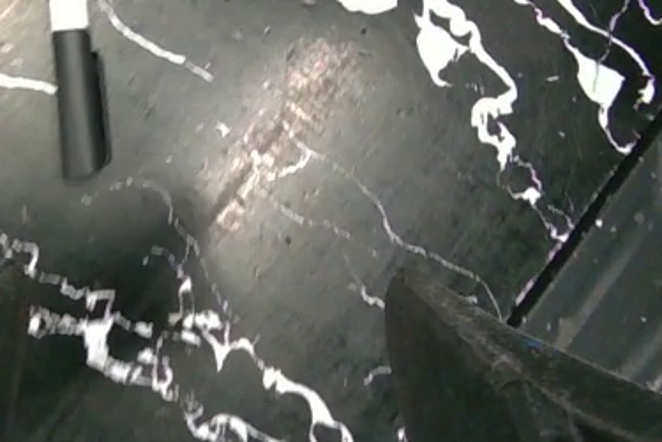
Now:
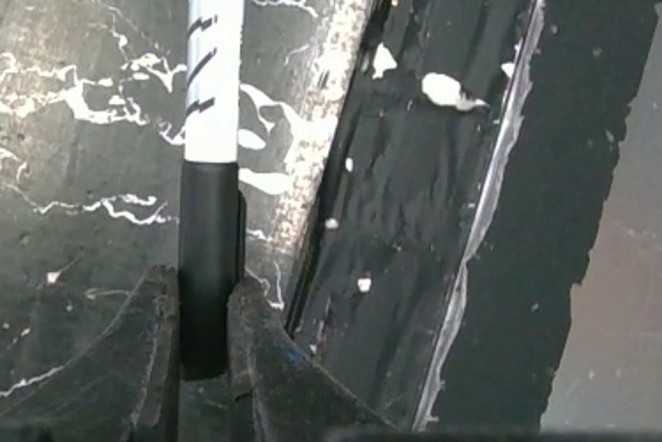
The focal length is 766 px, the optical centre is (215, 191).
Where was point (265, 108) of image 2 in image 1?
[321, 428]
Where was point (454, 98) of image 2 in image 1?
out of view
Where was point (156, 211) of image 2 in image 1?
out of view
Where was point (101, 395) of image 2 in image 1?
on the gripper
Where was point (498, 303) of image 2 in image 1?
out of view
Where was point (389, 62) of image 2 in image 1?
hidden
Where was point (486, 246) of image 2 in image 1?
out of view
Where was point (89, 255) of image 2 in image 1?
out of view
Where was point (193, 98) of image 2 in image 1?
moved
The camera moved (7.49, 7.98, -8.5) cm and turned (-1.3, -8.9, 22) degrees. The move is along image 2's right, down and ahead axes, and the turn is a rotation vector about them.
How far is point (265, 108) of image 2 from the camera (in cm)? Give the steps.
Match in image 1: (321, 428)
Lens distortion: small
With the camera's turn undone = (321, 428) rotated by (1.3, 8.9, -22) degrees = (524, 337)
Shift in x = 524 - 265 = 259 px
Pixels from centre = 524 - 215 = 309 px
Depth = (focal length × move right - pixels from centre × move ahead) / shift = (766 × 7.49 - 309 × (-8.5)) / 259 = (5737.34 - (-2626.5)) / 259 = 8363.84 / 259 = 32.3 cm
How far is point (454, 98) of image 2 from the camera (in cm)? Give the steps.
Match in image 1: out of view, so can't triangulate
Estimated depth ≈ 33.1 cm
